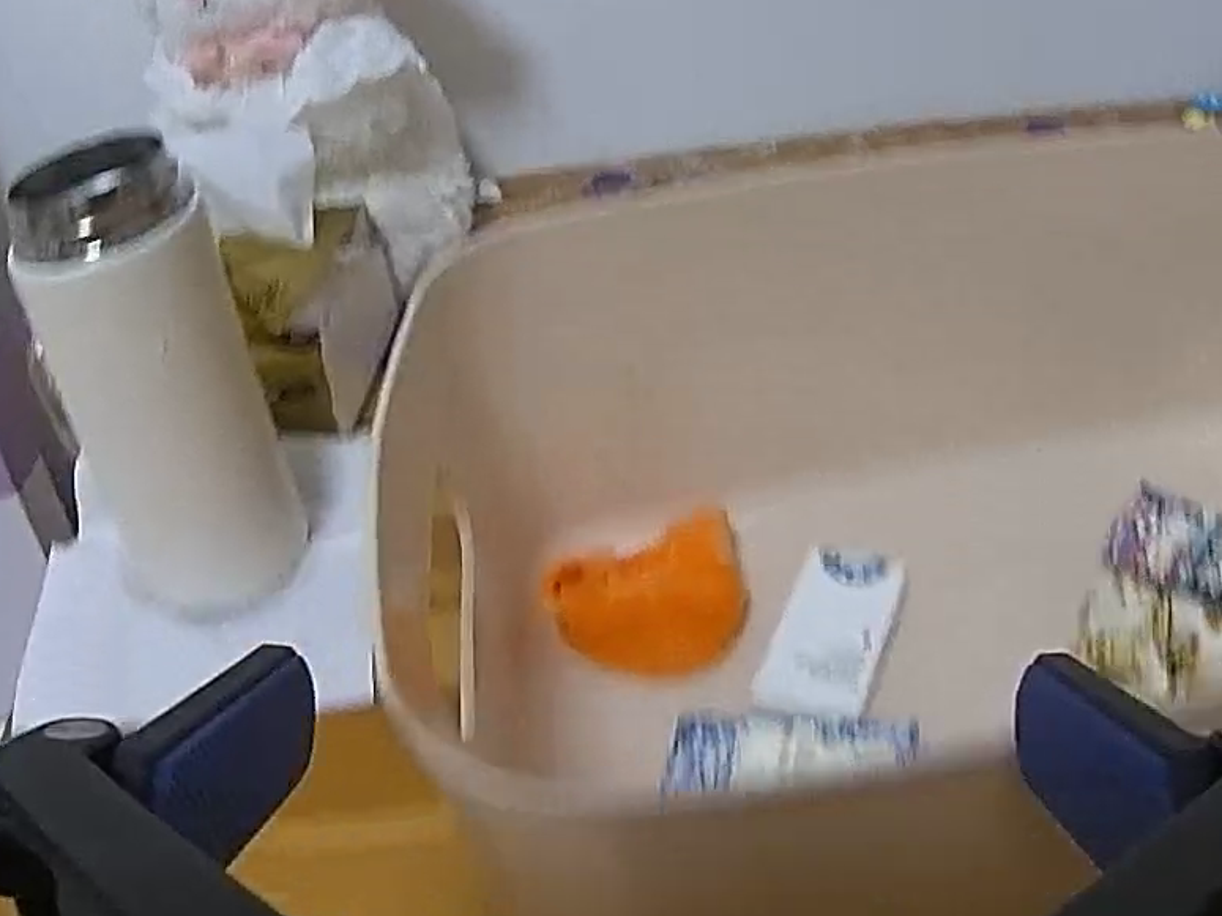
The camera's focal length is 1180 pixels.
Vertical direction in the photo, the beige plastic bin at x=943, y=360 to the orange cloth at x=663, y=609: down.
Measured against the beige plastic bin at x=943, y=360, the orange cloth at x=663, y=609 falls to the left in the image.
